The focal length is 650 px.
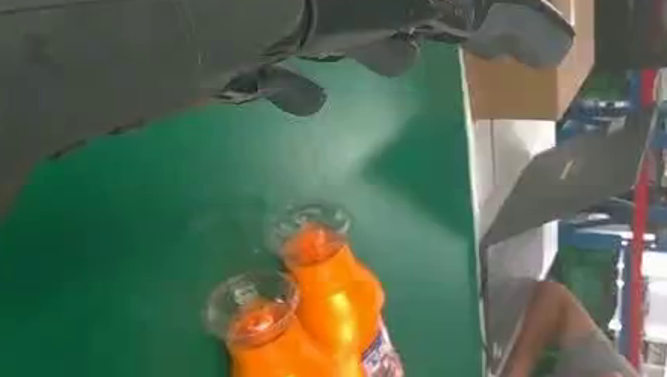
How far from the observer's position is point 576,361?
989 mm

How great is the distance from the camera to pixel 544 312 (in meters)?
1.070

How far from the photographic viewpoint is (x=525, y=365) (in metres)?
1.021

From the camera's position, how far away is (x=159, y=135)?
406 millimetres

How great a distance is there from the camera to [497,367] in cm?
99.1
